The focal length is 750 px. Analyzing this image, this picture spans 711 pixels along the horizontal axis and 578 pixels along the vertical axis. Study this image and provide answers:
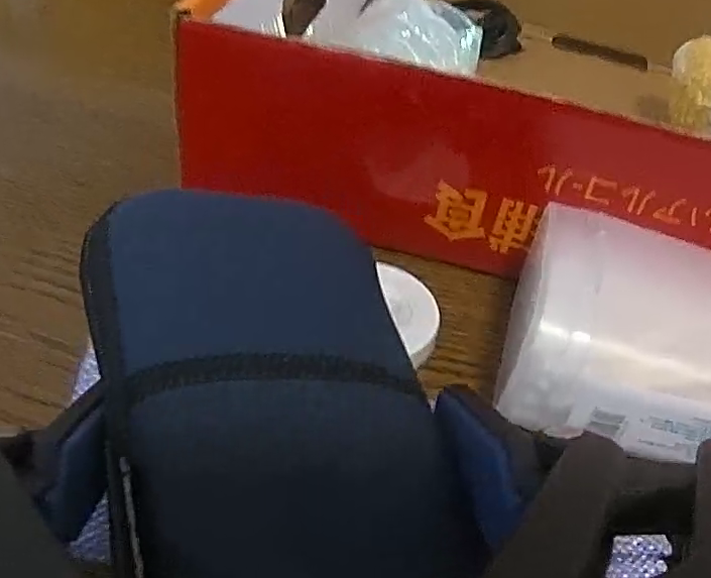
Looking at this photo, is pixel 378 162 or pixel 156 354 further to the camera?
pixel 378 162

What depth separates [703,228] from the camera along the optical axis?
214 mm

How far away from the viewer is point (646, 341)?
0.587 feet

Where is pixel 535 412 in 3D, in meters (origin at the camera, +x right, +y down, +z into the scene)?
(0.045, 0.031, 0.183)

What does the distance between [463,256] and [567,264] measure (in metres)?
0.056

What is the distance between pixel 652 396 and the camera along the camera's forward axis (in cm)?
17.4

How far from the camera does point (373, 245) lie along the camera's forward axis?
0.253 metres

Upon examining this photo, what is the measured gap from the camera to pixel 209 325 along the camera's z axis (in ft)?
0.436

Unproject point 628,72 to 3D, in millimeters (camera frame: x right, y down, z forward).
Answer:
(157, -119, 395)

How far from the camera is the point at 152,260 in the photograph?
143mm

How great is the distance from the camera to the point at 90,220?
0.248 m

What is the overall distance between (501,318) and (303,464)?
13.1 centimetres

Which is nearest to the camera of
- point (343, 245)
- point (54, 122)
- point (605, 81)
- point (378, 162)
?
point (343, 245)

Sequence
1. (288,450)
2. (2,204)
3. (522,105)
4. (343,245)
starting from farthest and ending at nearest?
(2,204) > (522,105) > (343,245) > (288,450)

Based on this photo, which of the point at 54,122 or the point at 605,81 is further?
the point at 605,81

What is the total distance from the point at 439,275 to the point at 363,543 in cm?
14.1

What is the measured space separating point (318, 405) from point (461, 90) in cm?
11.4

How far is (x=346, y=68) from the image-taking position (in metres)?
0.207

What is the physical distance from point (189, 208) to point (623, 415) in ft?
0.379

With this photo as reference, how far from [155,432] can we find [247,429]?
0.015 metres

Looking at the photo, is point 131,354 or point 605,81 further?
point 605,81

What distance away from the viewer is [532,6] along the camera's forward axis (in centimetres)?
39.9

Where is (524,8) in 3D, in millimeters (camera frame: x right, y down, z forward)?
(99, -157, 401)
